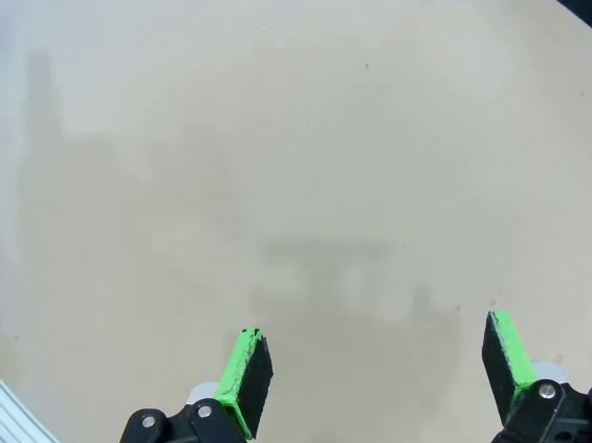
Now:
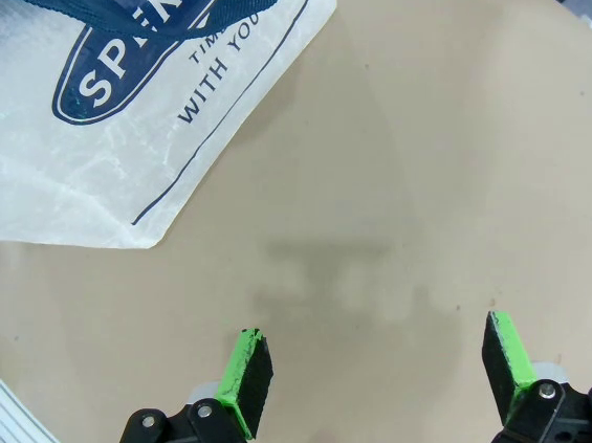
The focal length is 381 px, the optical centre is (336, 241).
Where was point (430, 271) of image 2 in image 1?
[428, 270]
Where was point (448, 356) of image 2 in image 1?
[448, 355]
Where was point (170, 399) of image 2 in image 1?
[169, 399]
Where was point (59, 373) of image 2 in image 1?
[58, 372]
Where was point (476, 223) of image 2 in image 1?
[474, 222]
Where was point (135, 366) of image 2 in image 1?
[134, 365]
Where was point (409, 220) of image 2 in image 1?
[407, 219]
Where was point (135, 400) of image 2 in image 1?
[134, 400]
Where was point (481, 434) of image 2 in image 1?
[481, 434]
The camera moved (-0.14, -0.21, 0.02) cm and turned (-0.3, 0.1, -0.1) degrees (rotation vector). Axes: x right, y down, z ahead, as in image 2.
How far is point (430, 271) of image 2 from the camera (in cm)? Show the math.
Match in image 1: (428, 270)
Lens distortion: small
With the camera's turn undone = (428, 270) rotated by (0.3, -0.1, 0.1) degrees = (427, 268)
Disparity in x = 427 - 430 = -3 px, too small to triangulate
Depth by eye ≈ 26.3 cm
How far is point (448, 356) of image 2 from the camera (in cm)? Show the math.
Match in image 1: (448, 355)
Lens distortion: too large to triangulate
Depth by eye ≈ 25.9 cm
